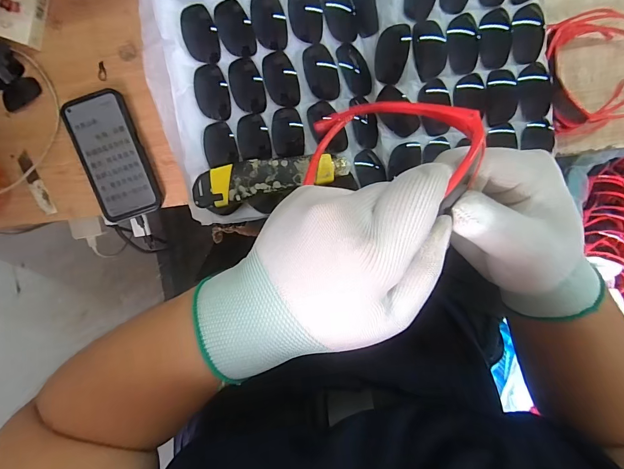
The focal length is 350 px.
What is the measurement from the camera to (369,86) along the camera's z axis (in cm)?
37.6

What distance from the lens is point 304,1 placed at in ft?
1.211

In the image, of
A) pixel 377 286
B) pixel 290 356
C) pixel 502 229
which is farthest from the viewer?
pixel 290 356

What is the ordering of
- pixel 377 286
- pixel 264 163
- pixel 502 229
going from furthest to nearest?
pixel 264 163, pixel 502 229, pixel 377 286

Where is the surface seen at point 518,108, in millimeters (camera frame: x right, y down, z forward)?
(218, -134, 365)

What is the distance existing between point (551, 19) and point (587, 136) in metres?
0.165

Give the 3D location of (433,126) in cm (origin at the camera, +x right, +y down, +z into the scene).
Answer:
(13.9, -12.4, 39.4)

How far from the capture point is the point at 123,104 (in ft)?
1.500

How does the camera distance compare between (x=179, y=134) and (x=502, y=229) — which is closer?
(x=502, y=229)

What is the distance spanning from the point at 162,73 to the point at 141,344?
11.14 inches

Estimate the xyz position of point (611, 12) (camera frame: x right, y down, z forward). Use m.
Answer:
(0.383, -0.283, 0.438)

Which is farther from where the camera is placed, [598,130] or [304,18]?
[598,130]

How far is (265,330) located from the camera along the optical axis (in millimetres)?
205

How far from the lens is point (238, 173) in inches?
13.71

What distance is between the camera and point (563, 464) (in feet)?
0.754

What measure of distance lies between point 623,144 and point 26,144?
33.05 inches

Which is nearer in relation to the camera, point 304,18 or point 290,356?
point 290,356

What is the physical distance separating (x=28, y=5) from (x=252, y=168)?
368 mm

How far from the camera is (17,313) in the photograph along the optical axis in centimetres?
60.7

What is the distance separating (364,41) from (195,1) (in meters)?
0.177

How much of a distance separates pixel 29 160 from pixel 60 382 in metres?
0.380

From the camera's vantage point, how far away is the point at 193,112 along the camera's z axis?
35.7cm

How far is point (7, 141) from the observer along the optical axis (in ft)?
1.572
